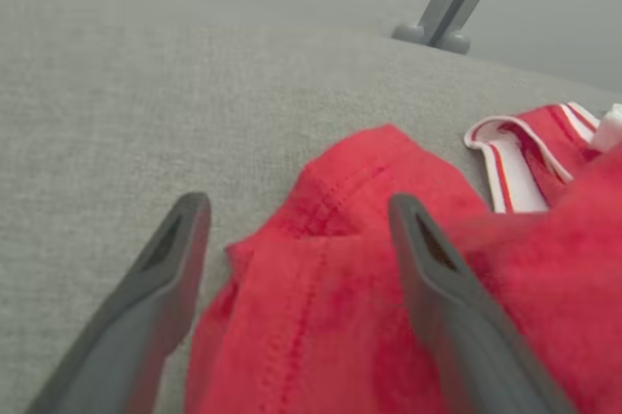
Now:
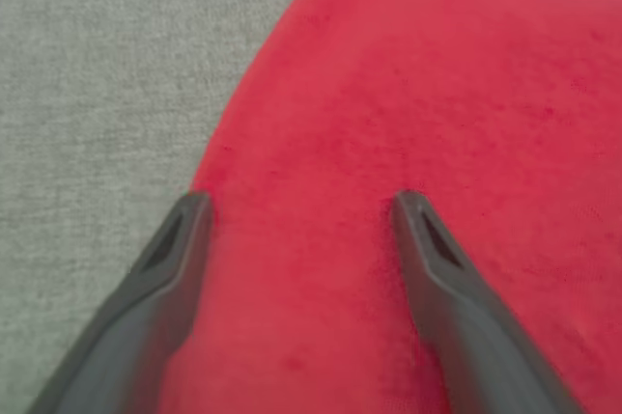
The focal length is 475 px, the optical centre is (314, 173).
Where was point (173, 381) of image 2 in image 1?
moved
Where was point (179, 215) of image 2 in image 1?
on the gripper
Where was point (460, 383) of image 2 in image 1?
on the gripper
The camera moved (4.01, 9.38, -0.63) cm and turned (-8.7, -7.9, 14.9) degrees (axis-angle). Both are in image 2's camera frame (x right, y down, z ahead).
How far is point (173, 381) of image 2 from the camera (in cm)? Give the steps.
Match in image 1: it moved, so can't triangulate
Depth ≈ 8.0 cm
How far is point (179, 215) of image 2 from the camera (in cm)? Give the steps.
Match in image 1: it moves with the camera, so can't triangulate
Depth ≈ 9.2 cm
